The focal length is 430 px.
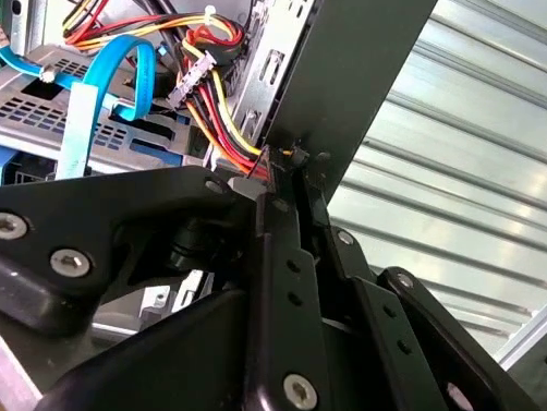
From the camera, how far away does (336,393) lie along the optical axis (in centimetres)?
7.8

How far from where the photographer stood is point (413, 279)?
0.406 ft

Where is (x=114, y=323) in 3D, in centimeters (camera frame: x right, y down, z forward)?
(-8.3, 6.2, 22.1)

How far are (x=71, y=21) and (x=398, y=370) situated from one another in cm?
23.9

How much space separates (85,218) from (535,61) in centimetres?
37.6

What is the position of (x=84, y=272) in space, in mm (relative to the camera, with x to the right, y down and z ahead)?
(-31, 11, 70)

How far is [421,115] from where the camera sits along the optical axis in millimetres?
360

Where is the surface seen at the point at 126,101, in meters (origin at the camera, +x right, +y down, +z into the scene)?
(-0.082, -0.058, 0.238)

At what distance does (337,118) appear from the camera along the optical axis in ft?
0.526

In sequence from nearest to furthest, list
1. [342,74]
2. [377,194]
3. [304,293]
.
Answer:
[304,293] → [342,74] → [377,194]

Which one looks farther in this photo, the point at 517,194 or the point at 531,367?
the point at 531,367

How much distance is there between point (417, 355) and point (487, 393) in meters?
0.018

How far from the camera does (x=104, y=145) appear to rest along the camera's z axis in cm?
20.9

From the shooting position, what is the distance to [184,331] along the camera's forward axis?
0.239ft

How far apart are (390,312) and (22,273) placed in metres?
0.074

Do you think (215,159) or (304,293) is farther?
(215,159)

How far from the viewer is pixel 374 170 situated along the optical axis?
1.258ft

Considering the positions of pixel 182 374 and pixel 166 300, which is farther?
pixel 166 300

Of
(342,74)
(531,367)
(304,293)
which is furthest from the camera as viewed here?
(531,367)

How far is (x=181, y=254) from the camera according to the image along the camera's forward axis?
0.364 ft

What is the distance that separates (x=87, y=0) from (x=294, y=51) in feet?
0.423

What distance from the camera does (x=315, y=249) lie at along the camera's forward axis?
12.5 cm

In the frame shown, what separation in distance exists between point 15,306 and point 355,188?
34.7 cm
